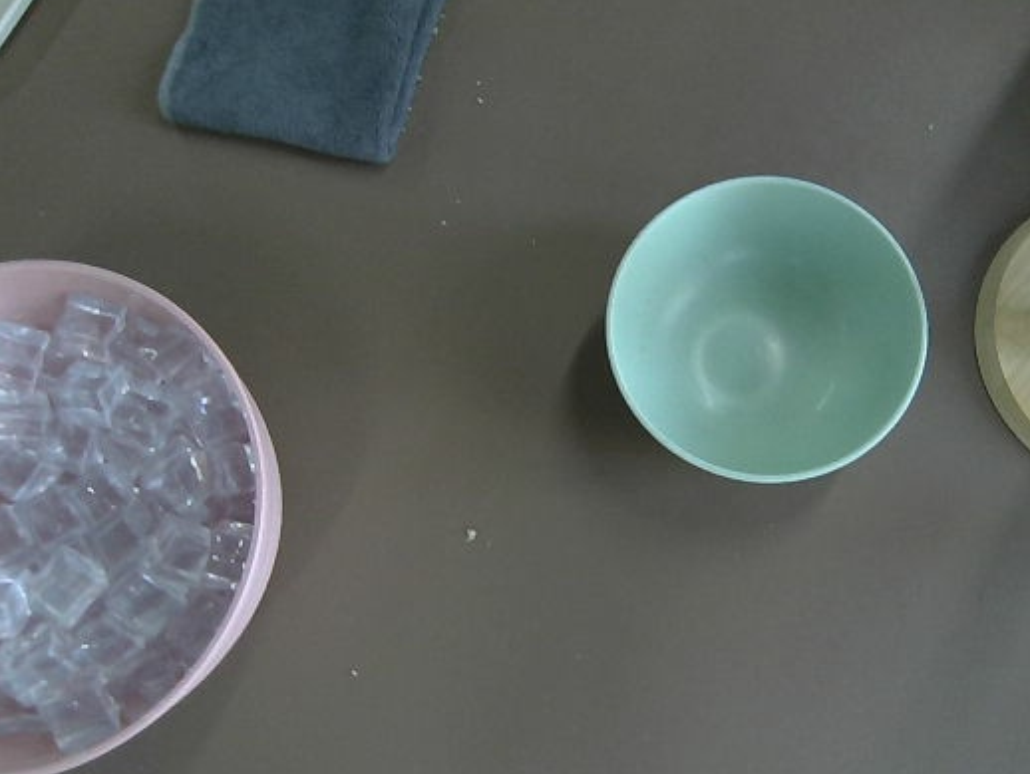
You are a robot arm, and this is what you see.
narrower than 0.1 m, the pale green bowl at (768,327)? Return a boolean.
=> false
